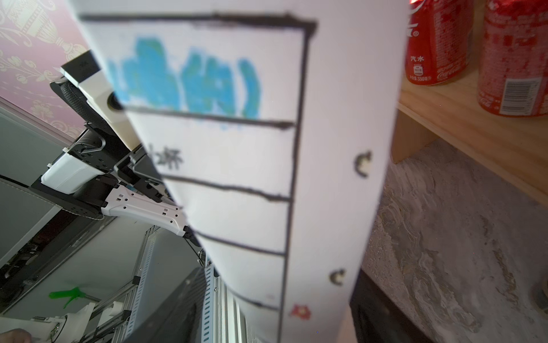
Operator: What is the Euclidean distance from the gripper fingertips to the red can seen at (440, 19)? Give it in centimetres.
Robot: 27.0
